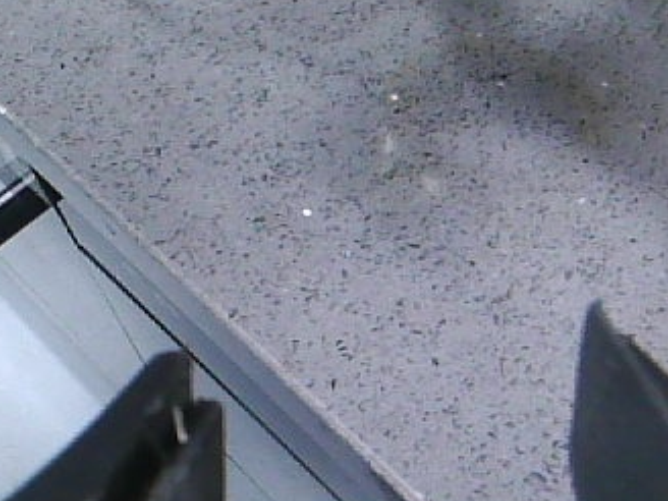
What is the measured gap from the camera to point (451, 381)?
0.338 m

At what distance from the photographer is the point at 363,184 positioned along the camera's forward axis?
1.245 feet

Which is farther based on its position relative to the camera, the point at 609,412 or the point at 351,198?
the point at 351,198

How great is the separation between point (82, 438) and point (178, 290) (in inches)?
11.17

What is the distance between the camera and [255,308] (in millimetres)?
357

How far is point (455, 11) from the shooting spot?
0.420 meters

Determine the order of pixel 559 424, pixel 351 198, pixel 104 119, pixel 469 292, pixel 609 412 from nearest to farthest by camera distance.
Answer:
pixel 609 412
pixel 559 424
pixel 469 292
pixel 351 198
pixel 104 119

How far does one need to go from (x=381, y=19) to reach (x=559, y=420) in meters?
0.186

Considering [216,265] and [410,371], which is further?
[216,265]

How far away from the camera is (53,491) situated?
3.39 inches

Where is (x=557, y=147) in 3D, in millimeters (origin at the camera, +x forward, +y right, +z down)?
(381, 86, -39)

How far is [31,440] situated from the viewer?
1.234 meters

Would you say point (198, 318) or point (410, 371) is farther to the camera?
point (198, 318)

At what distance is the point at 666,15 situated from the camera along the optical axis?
1.343 feet

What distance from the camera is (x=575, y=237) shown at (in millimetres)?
361

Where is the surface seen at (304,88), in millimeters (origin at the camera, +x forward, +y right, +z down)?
(405, -12, -66)

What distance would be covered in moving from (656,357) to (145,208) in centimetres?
19.1

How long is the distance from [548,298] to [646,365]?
0.251 meters

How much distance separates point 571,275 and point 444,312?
47mm

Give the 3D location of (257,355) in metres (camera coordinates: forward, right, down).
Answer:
(0.351, -0.026, 0.035)

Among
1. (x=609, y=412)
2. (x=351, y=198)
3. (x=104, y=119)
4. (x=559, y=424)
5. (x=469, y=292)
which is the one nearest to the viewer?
(x=609, y=412)

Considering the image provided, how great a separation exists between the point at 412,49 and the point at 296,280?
0.379 feet

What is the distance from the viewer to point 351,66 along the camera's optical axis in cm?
40.9
